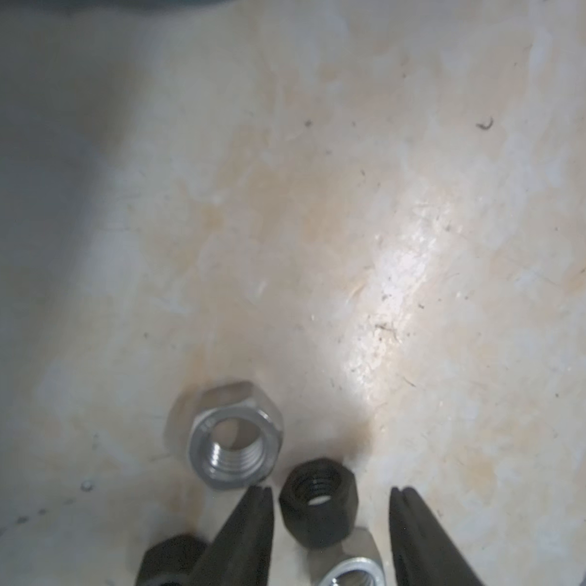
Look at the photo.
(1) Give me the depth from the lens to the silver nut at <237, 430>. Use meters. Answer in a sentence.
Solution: The camera is separated from the silver nut at <237, 430> by 0.088 m.
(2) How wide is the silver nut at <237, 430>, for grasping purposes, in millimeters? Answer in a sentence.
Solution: The silver nut at <237, 430> measures 23 mm across.
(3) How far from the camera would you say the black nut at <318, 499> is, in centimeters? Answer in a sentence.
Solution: The black nut at <318, 499> has a depth from the camera of 9.7 cm.
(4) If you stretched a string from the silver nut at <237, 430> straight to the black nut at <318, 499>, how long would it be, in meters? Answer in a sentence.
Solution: The distance separating the silver nut at <237, 430> and the black nut at <318, 499> is roughly 0.032 m.
